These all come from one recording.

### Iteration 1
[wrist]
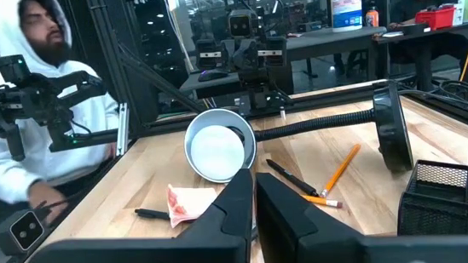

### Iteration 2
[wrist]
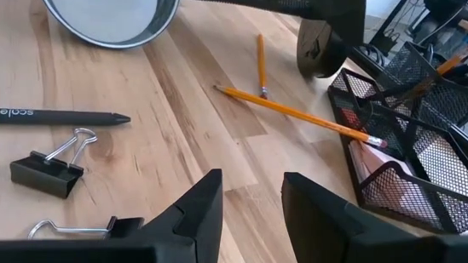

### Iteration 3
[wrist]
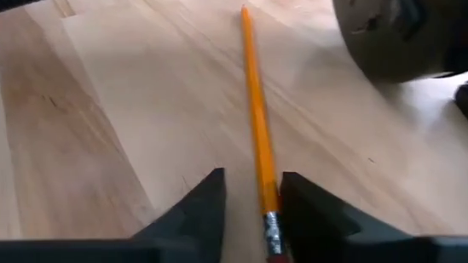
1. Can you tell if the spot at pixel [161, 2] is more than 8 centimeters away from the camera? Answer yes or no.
yes
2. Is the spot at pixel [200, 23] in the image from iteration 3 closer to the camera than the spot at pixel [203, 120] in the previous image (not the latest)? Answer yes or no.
yes
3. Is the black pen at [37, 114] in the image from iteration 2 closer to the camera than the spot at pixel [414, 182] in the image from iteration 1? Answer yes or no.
yes
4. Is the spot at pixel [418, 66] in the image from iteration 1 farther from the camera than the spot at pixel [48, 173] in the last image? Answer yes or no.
yes
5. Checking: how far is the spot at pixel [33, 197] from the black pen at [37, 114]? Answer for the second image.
6.1 centimeters
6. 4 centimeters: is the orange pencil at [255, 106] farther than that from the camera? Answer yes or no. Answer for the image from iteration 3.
yes
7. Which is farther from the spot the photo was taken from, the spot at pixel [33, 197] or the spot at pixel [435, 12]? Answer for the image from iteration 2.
the spot at pixel [435, 12]
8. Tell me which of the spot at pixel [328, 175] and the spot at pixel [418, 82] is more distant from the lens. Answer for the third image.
the spot at pixel [418, 82]
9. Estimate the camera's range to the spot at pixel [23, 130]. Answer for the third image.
9.7 centimeters
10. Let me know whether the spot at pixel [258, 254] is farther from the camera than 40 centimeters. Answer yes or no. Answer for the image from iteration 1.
no
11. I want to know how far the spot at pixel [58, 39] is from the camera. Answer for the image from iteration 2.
26.2 centimeters
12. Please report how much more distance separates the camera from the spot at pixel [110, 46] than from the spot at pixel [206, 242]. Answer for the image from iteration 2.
20.4 centimeters
